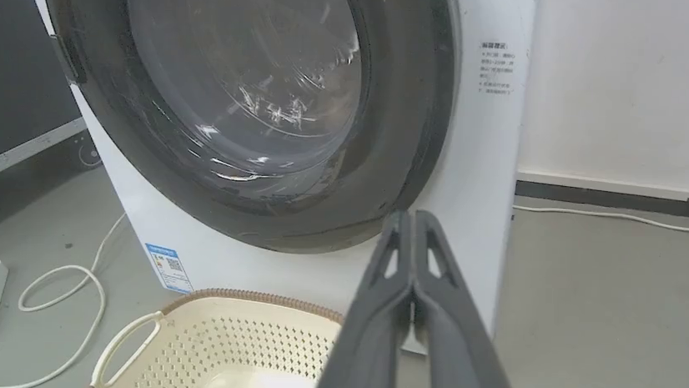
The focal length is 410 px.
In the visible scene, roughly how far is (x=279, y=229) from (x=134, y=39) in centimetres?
28.8

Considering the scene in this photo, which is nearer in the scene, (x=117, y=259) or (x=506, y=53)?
(x=506, y=53)

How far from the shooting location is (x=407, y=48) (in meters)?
0.343

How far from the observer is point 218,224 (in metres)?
0.573

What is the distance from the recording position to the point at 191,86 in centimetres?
56.7

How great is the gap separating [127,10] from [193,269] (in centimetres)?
41.8

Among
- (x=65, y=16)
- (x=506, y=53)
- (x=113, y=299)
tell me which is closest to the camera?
(x=506, y=53)

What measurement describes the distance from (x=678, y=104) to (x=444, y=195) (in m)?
0.668

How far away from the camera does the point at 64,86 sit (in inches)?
48.75

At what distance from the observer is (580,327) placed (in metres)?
0.651

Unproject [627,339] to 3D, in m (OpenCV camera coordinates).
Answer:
(0.473, 0.244, 0.616)

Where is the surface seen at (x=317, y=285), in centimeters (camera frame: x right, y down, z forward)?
(-3.9, 13.9, 62.9)

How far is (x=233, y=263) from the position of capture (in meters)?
0.684

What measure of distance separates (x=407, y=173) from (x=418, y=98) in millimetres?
74

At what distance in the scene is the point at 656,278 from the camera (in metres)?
0.714

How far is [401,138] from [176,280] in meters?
0.584

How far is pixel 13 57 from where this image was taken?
43.68 inches

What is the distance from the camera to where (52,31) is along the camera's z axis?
53.6 centimetres

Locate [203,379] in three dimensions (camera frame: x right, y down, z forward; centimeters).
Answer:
(-21.6, 28.7, 65.8)

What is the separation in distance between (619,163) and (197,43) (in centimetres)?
87.2

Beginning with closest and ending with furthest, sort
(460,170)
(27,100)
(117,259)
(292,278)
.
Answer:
(460,170) → (292,278) → (117,259) → (27,100)

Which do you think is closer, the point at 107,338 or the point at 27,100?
the point at 107,338

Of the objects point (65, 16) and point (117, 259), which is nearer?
point (65, 16)
